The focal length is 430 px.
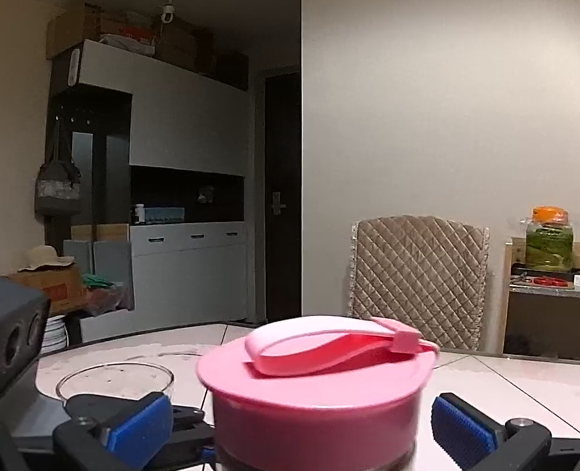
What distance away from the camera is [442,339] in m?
1.141

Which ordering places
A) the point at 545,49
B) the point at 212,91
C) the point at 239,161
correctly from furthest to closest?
1. the point at 239,161
2. the point at 212,91
3. the point at 545,49

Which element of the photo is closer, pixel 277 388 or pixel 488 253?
pixel 277 388

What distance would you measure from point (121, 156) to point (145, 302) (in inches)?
33.93

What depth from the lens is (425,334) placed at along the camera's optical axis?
1.164 meters

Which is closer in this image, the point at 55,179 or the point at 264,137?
the point at 55,179

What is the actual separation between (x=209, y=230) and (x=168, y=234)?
37.7 centimetres

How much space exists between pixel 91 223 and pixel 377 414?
2581 millimetres

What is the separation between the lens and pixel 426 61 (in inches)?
50.88

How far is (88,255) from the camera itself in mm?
2379

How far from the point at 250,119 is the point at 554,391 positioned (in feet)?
10.007

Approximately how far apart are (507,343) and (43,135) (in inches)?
95.57

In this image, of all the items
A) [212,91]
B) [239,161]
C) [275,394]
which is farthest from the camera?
[239,161]

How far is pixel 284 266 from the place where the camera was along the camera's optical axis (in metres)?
3.197

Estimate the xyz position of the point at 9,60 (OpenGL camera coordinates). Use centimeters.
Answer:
(-152.8, 102.6, -183.4)

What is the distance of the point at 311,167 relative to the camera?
1525 mm

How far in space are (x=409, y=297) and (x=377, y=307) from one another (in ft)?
0.336

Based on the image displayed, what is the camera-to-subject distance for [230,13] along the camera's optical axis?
243.7 cm

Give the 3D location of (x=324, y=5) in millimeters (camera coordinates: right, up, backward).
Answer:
(124, 893, -1469)

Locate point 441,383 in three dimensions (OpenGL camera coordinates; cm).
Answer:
(18.1, -17.2, -46.1)

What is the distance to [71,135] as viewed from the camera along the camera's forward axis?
2.226 m

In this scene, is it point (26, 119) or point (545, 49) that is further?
point (26, 119)

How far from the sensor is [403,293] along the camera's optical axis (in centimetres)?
120.4
